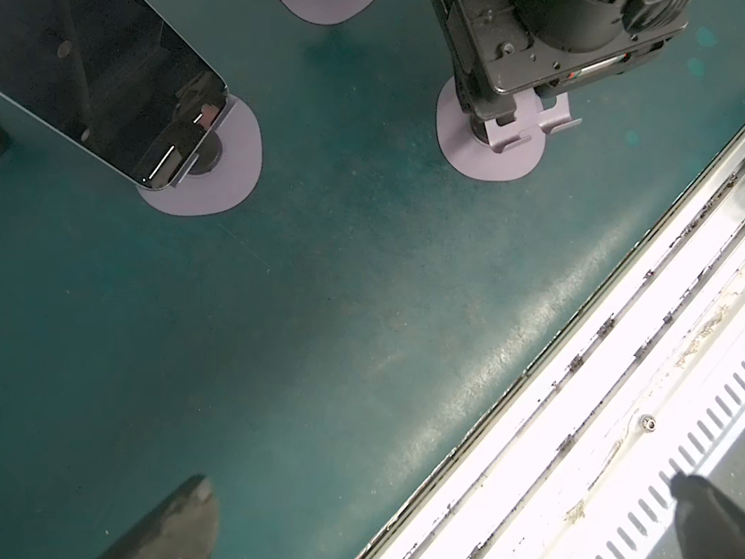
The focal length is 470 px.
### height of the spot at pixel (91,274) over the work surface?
It's 0 millimeters up.

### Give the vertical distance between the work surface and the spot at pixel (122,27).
Its height is 104 millimeters.

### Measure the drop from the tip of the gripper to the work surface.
The drop is 219 millimeters.

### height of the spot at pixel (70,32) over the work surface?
Its height is 116 millimeters.

